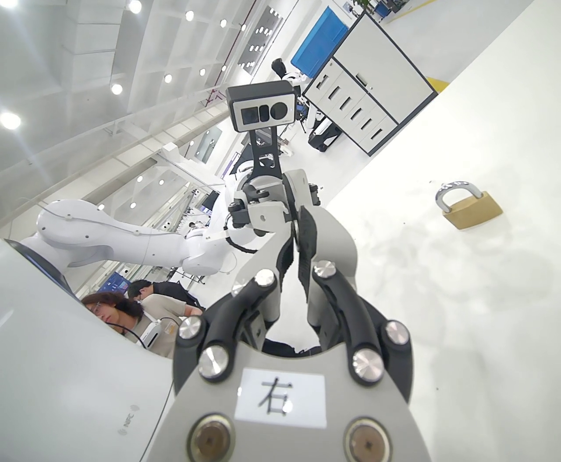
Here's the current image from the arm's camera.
Looking at this photo, what's the depth of the gold lock near [471, 208], in inches? A rough figure will do. Answer: 8
Of the spot at [147, 262] and the white cabinet near [371, 100], which is a longer way from the camera? Answer: white cabinet near [371, 100]
Does the spot at [269, 149] sit beyond the 5.1 in mark from the camera? True or false? Answer: True.
Work out how far the spot at [388, 113] is from the camera's viewpoint. Answer in inches. A rough figure will do. Answer: 70
between the spot at [331, 32] and the spot at [113, 347] which is further from camera Answer: spot at [331, 32]
